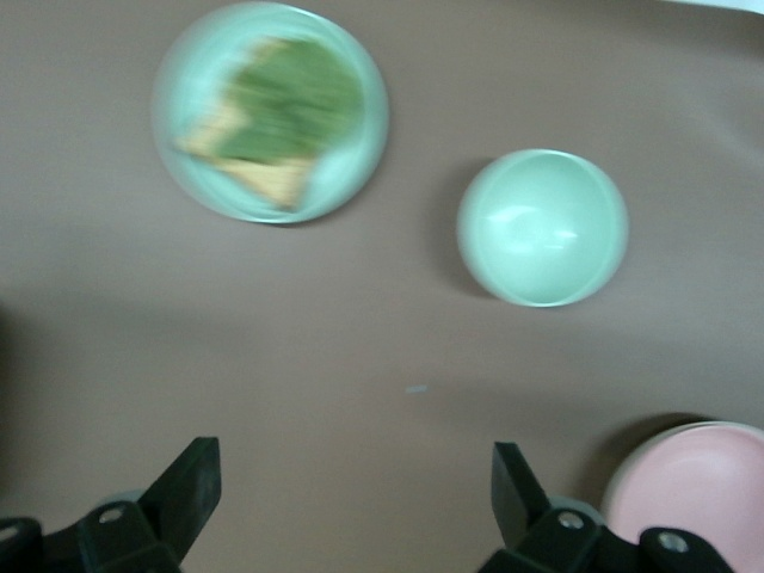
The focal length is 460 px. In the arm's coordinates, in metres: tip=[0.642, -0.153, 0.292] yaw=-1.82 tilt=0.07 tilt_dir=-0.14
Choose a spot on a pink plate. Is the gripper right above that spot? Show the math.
Pink plate: at (694, 480)
Going straight down, the gripper lands at: (378, 349)
Gap right in the picture ≈ 0.301 m
Gap up in the picture ≈ -0.131 m
Picture right, in the arm's axes = (cos(yaw), sin(yaw)) = (cos(-1.82), sin(-1.82)) = (-0.247, -0.969)
Picture up, in the arm's axes = (-sin(yaw), cos(yaw)) = (0.969, -0.247)
Move = gap right * picture right + gap up * picture up = 0.301 * (-0.247, -0.969) + (-0.131) * (0.969, -0.247) = (-0.201, -0.259) m
New position = tip + move = (0.642, -0.153) + (-0.201, -0.259) = (0.441, -0.412) m
Length of the move = sqrt((-0.201)^2 + (-0.259)^2) = 0.328 m
Lined up (within 0.02 m)? 0.328 >= 0.02, so no
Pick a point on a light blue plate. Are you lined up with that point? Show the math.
Light blue plate: at (210, 50)
Going straight down, the gripper lands at: (378, 349)
Gap right in the picture ≈ -0.153 m
Gap up in the picture ≈ 0.290 m
Picture right, in the arm's axes = (cos(yaw), sin(yaw)) = (cos(-1.82), sin(-1.82)) = (-0.247, -0.969)
Picture up, in the arm's axes = (-sin(yaw), cos(yaw)) = (0.969, -0.247)
Move = gap right * picture right + gap up * picture up = -0.153 * (-0.247, -0.969) + 0.290 * (0.969, -0.247) = (0.319, 0.077) m
New position = tip + move = (0.642, -0.153) + (0.319, 0.077) = (0.961, -0.076) m
Length of the move = sqrt(0.319^2 + 0.077^2) = 0.328 m
Lined up (within 0.02 m)? 0.328 >= 0.02, so no
